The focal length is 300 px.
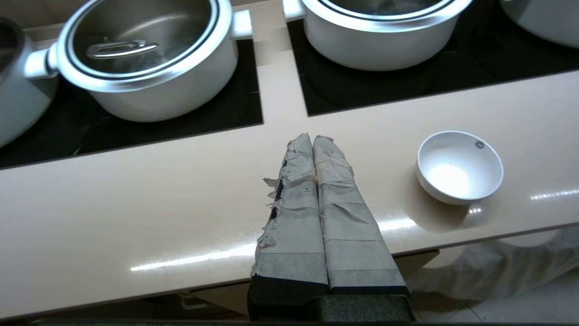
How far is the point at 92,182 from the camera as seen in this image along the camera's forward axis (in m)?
0.550

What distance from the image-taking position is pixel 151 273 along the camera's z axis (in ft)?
1.491

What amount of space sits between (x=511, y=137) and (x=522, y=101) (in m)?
0.091

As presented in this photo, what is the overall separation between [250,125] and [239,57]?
0.680 ft

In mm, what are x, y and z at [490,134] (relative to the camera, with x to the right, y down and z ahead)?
(349, -49, 524)

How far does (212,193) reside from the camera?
51.5 centimetres

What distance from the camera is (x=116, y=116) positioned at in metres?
0.628

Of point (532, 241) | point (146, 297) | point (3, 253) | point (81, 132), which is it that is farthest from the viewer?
point (532, 241)

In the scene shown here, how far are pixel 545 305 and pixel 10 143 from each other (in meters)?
1.775

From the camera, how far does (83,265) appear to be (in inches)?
18.49

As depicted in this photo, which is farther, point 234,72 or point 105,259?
point 234,72

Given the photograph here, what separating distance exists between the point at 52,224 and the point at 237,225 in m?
0.327

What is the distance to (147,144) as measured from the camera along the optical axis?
0.584m

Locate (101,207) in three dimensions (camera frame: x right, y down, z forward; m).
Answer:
(-0.328, 0.078, 0.520)

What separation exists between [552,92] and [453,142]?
272 millimetres

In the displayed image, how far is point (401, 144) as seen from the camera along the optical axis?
0.531 meters

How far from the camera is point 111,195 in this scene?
1.745ft

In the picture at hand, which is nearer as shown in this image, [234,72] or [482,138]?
[482,138]

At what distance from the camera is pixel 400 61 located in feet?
1.924

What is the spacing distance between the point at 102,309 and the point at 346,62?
0.599 metres

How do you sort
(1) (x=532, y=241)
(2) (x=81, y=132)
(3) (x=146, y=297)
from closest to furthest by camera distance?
(3) (x=146, y=297) → (2) (x=81, y=132) → (1) (x=532, y=241)

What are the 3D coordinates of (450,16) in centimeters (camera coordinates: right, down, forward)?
(28.2, -25.5, 53.0)

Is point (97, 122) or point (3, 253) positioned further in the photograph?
point (97, 122)
